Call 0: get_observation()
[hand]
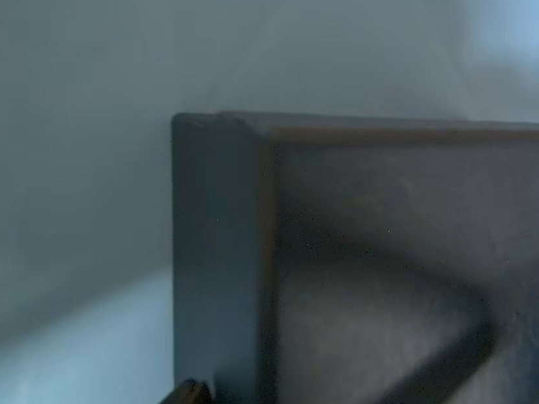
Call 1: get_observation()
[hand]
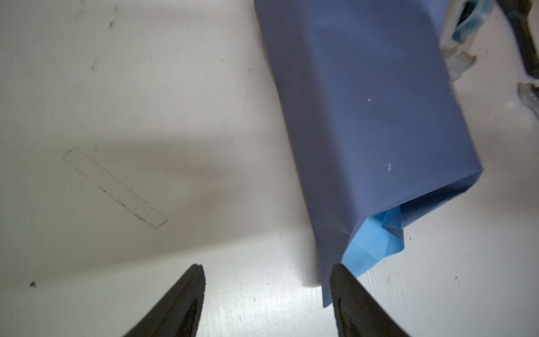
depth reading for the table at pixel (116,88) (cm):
16
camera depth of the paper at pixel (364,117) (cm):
13
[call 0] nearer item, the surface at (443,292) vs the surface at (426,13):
surface at (443,292)
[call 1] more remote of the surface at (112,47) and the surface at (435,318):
surface at (435,318)
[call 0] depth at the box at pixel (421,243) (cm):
9
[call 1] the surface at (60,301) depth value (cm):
13
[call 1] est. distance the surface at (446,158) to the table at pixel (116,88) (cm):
28
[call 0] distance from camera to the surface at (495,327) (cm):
10
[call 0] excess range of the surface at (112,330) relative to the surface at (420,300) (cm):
5
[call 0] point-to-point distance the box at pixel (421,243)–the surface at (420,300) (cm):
1
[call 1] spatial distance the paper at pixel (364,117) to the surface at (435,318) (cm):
24
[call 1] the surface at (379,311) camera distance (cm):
6
